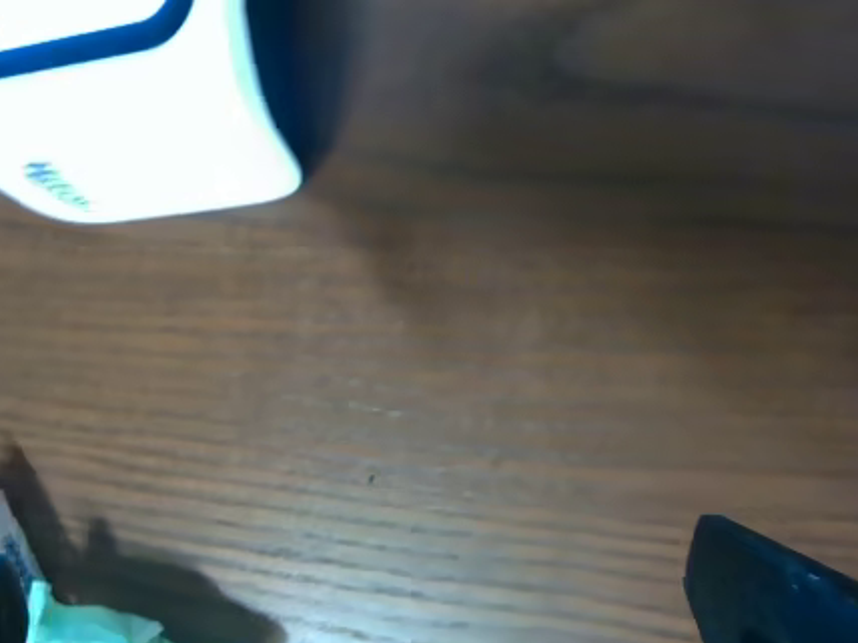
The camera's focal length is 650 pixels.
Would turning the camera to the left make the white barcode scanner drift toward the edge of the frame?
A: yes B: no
B

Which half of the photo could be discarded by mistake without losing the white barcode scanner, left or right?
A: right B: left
A

